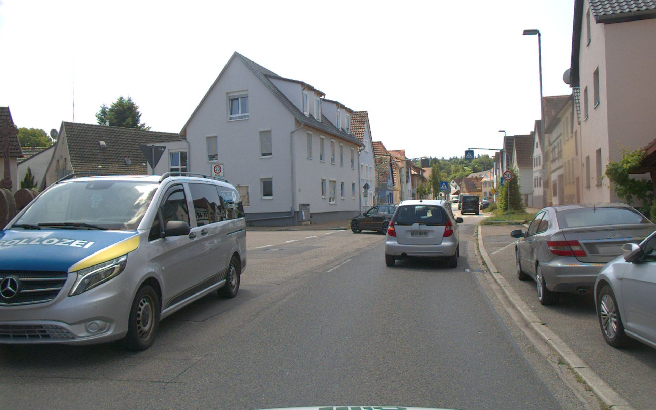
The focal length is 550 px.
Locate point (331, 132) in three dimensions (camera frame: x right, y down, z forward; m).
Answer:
(-0.11, -4.91, 41.26)

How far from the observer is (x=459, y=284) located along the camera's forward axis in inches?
421

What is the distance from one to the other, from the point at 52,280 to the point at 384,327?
3.80 m

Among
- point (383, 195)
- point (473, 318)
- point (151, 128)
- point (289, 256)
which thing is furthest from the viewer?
point (151, 128)

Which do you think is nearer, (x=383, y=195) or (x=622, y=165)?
(x=622, y=165)

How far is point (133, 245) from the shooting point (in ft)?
19.6

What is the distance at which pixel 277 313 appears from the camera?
7.72 m

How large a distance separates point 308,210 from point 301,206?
43.5 inches

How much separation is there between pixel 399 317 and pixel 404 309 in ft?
1.70

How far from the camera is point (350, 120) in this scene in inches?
1952

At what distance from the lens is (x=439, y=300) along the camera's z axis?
875 centimetres

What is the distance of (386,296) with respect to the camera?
9.19 m

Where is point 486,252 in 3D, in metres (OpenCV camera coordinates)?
(4.75, 1.50, 17.09)

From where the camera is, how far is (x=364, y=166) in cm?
5420

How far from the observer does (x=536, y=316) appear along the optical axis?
7.42m

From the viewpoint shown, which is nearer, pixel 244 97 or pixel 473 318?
pixel 473 318

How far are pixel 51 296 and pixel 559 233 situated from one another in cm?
640

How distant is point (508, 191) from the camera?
159 ft

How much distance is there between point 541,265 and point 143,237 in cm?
572

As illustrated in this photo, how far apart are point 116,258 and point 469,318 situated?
447 centimetres

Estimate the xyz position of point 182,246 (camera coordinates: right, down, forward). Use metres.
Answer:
(-1.85, 0.52, 6.78)

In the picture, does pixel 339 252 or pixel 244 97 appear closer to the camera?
pixel 339 252

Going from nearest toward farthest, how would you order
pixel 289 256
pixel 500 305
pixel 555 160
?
1. pixel 500 305
2. pixel 289 256
3. pixel 555 160
